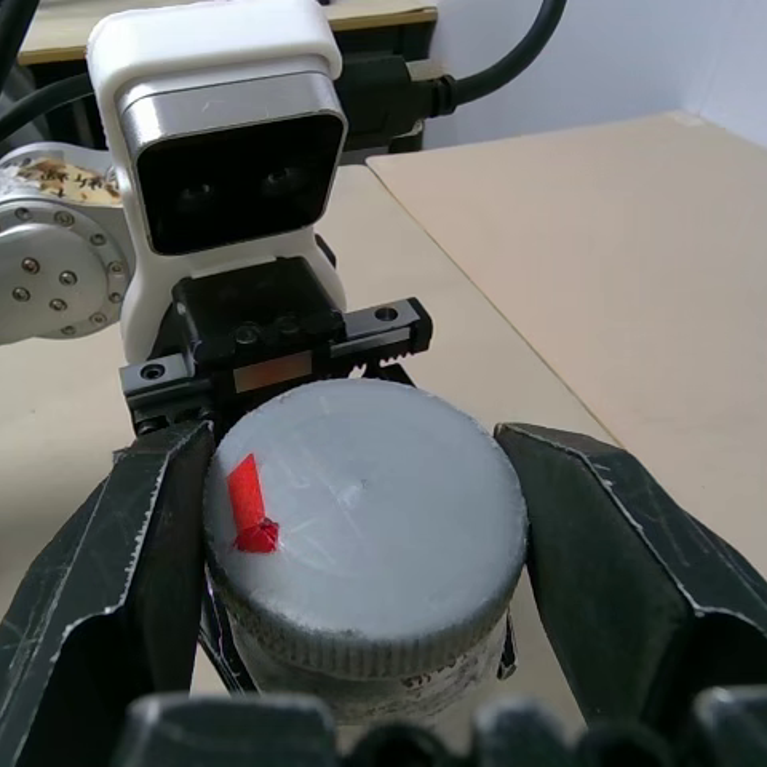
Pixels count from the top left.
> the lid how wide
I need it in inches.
1.6 inches
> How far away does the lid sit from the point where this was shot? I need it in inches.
3.3 inches
